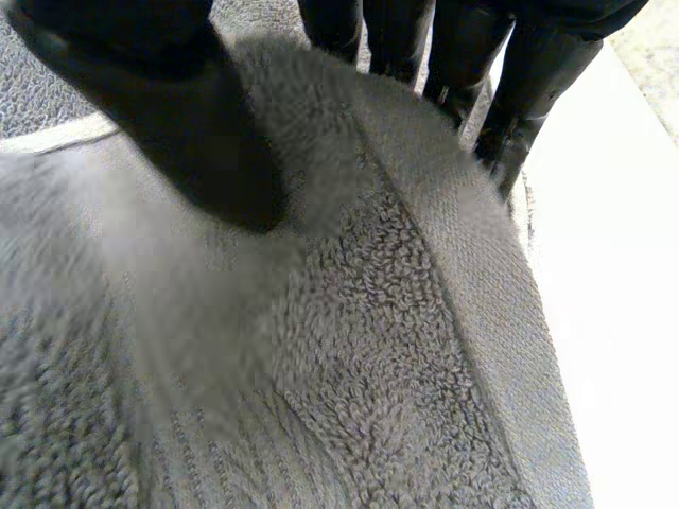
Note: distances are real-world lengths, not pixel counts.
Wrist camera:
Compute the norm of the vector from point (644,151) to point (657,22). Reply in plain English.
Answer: Straight line: 9.8 in.
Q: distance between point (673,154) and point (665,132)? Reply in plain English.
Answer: I get 1.9 in.
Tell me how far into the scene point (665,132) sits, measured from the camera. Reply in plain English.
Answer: About 21.3 in from the camera.
